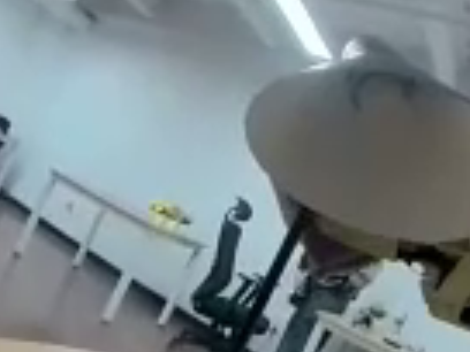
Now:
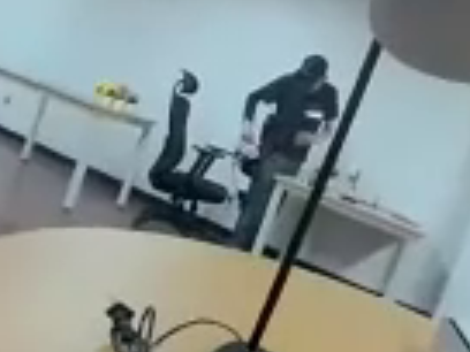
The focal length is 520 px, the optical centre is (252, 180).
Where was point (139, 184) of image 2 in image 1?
[182, 304]
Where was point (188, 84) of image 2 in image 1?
[241, 211]
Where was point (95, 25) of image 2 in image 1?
[159, 146]
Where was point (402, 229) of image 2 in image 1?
out of view
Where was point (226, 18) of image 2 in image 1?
hidden
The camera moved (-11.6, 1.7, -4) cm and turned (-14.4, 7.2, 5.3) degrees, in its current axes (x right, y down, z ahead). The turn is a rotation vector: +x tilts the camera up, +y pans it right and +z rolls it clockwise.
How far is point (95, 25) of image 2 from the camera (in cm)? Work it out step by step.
In image 1: (159, 146)
Lens distortion: too large to triangulate
Depth by eye ≈ 440.6 cm
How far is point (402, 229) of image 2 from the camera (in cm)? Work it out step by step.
In image 1: out of view, so can't triangulate
Depth by eye ≈ 308.3 cm
